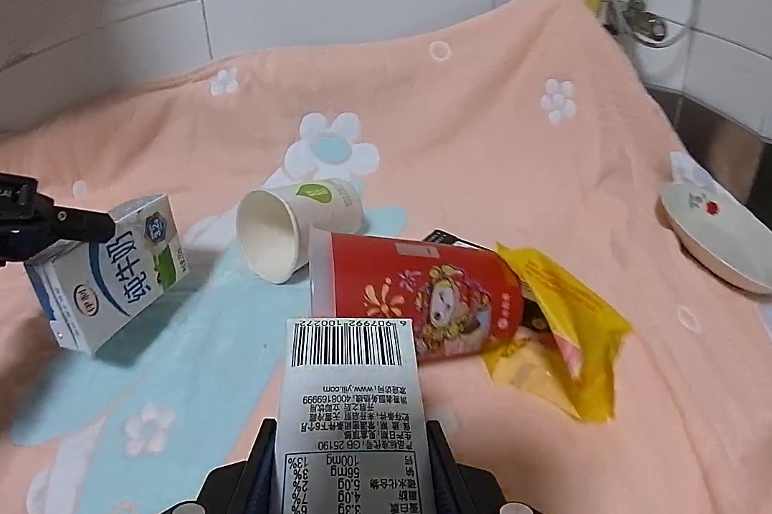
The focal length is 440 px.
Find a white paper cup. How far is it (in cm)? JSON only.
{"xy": [274, 220], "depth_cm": 31.8}
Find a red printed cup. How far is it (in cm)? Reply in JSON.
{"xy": [461, 298], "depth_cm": 22.1}
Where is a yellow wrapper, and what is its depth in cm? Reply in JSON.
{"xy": [589, 323], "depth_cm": 18.2}
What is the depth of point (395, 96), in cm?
42.4
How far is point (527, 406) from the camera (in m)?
0.231
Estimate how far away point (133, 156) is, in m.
0.441
